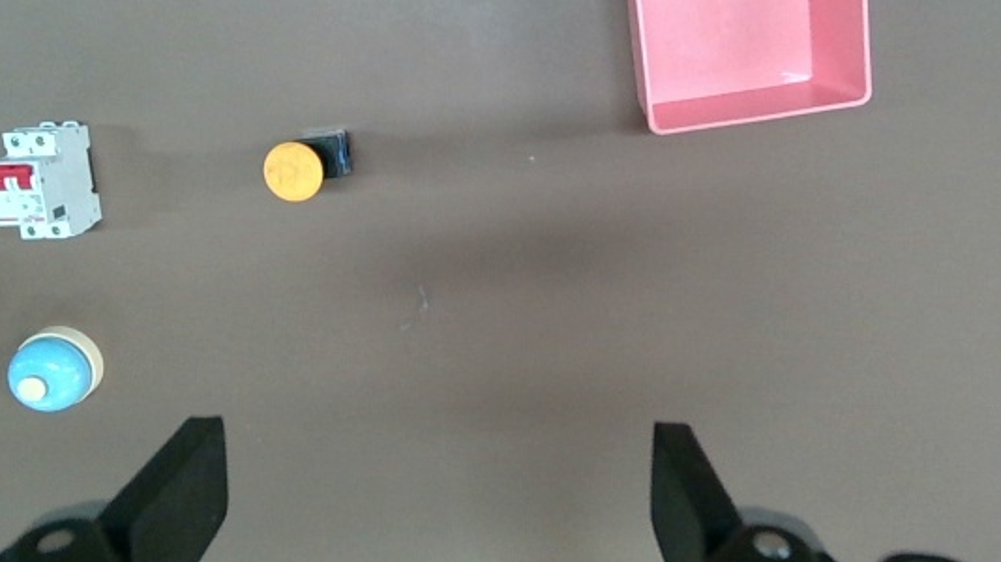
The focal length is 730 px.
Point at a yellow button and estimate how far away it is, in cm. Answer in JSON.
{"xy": [291, 163], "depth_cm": 46.3}
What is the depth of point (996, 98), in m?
0.53
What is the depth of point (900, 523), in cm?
61.8
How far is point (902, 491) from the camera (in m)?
0.61
